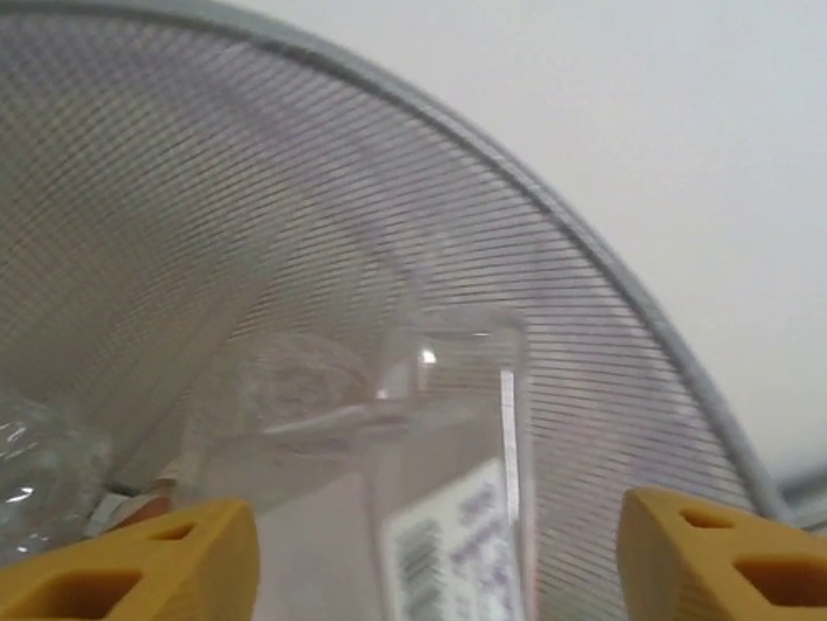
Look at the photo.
<question>Depth estimate for the white label near [454, 595], please.
a: 3 inches b: 5 inches c: 7 inches</question>
<answer>b</answer>
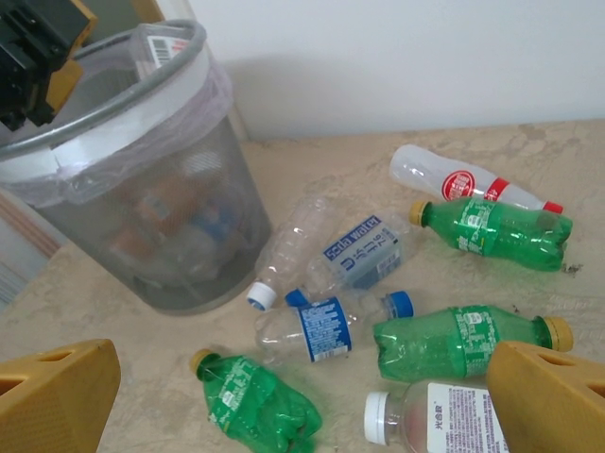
<question>Depth estimate for the crushed green bottle near [484, 226], please.
a: 15 inches b: 21 inches</question>
<answer>a</answer>
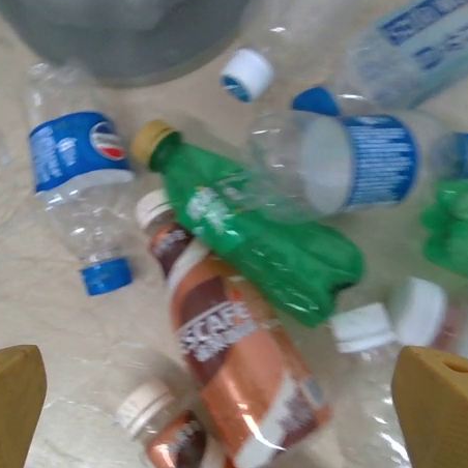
<question>Depth estimate for the yellow cap near [154, 132], please.
a: 6 inches b: 10 inches c: 4 inches</question>
<answer>b</answer>
